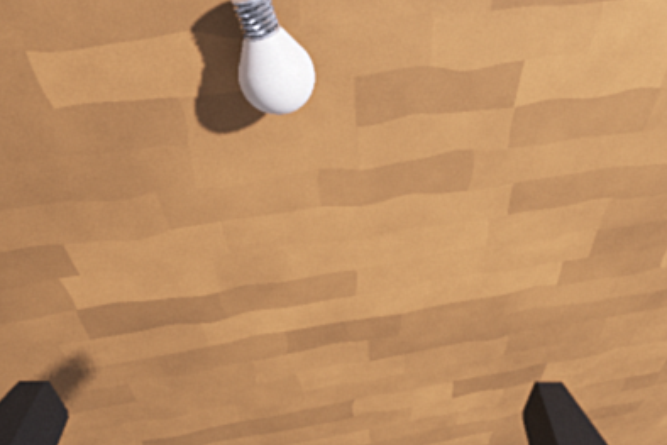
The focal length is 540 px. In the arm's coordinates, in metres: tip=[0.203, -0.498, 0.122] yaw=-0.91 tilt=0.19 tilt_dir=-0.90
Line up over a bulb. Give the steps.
Bulb: pixel (270, 56)
Spot straight below the gripper: (255, 101)
Gap right in the picture: about 0.006 m
Gap up in the picture: about 0.026 m
Picture right, in the arm's axes = (cos(yaw), sin(yaw)) = (cos(-0.91), sin(-0.91)) = (0.614, -0.790)
Picture up, in the arm's axes = (-sin(yaw), cos(yaw)) = (0.790, 0.614)
Move = gap right * picture right + gap up * picture up = 0.006 * (0.614, -0.790) + 0.026 * (0.790, 0.614) = (0.024, 0.011) m
New position = tip + move = (0.203, -0.498) + (0.024, 0.011) = (0.227, -0.487) m
Length of the move = sqrt(0.024^2 + 0.011^2) = 0.026 m
Lined up before the move (within 0.02 m)? 0.026 >= 0.02, so no
